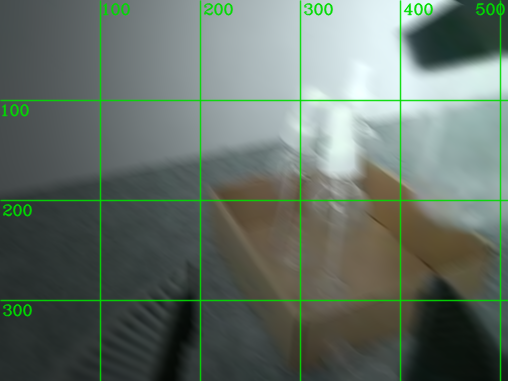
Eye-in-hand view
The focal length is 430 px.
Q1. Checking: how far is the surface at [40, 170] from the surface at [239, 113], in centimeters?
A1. 25.9

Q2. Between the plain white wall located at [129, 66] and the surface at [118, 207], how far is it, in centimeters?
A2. 15.9

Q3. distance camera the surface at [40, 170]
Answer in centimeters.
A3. 51.9

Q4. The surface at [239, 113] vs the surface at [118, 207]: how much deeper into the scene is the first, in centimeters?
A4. 10.1

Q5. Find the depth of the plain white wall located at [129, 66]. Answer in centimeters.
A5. 49.0

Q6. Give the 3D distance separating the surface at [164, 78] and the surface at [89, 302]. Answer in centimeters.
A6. 27.2

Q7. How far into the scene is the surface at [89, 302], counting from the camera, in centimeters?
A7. 37.5

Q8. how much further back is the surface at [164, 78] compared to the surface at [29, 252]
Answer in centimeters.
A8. 9.1

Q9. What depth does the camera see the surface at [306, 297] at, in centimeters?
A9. 37.5

